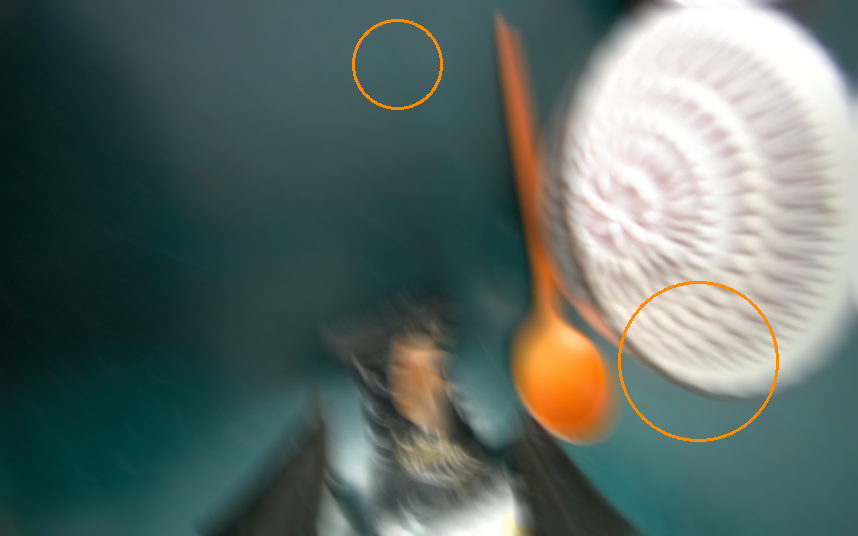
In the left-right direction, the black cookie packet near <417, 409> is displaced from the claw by 0.3 cm left.
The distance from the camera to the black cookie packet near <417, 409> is 12.1 cm.
